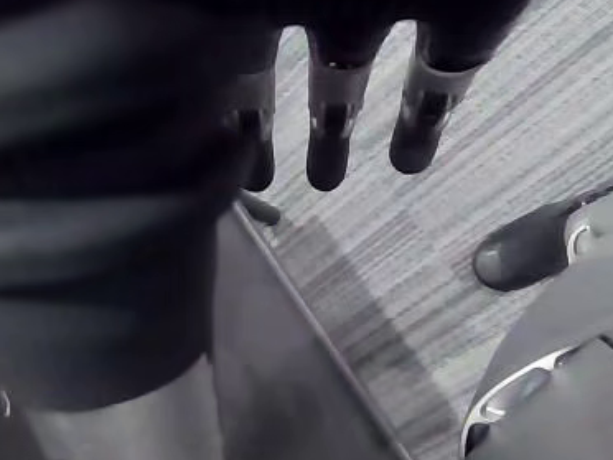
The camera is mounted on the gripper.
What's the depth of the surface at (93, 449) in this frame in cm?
about 6.3 cm
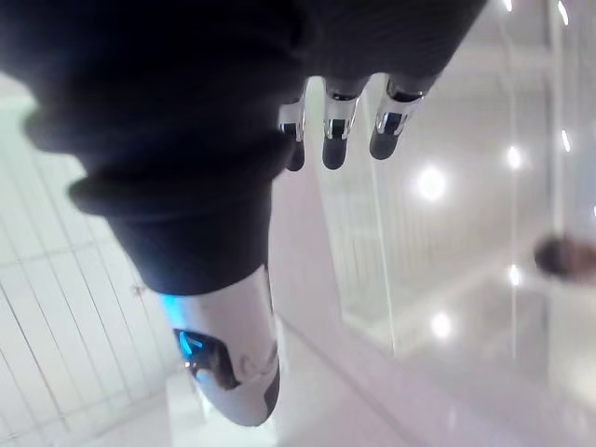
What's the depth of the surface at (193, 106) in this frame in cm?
about 4.8 cm
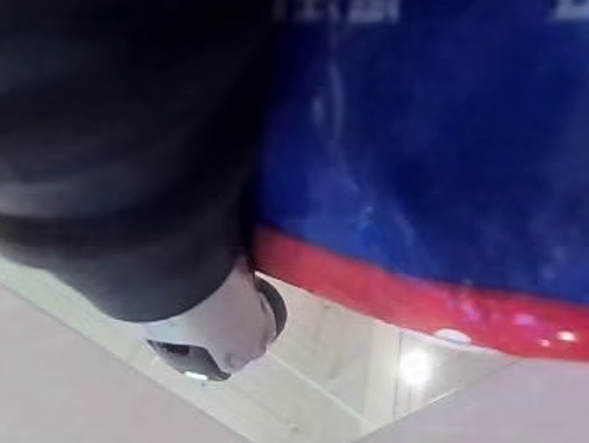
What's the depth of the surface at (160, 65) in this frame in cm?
about 6.5 cm
